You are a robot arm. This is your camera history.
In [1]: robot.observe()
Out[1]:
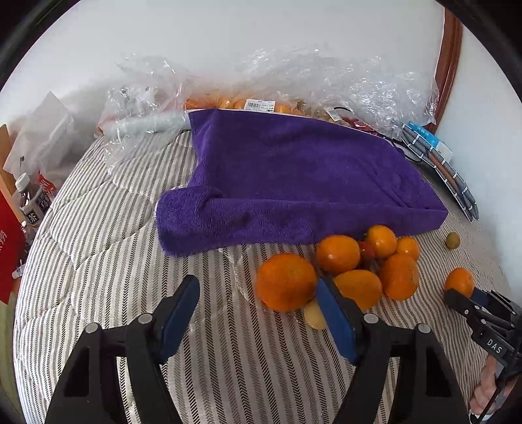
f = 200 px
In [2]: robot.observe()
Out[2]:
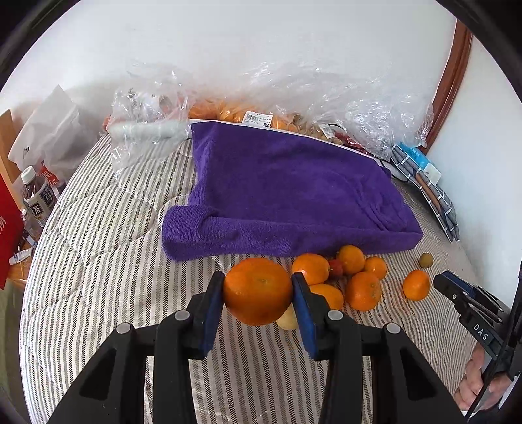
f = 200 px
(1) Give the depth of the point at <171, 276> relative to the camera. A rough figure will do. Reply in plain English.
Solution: That's 0.17 m.
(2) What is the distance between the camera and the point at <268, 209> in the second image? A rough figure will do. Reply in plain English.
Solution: The camera is 0.24 m from the point at <268, 209> in the second image.
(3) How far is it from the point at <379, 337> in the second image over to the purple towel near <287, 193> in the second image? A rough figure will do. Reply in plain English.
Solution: Best guess: 0.23 m.
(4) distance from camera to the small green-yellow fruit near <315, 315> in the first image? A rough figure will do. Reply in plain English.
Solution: Around 0.12 m.
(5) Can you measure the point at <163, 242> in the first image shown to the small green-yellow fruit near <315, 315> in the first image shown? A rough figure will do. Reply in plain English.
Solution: About 0.12 m.
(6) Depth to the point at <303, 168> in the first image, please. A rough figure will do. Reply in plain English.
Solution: The point at <303, 168> in the first image sits about 0.24 m away.
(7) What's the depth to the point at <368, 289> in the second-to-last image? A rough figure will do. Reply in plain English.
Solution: Close to 0.12 m.
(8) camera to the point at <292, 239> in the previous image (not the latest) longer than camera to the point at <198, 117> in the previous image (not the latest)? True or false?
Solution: False.
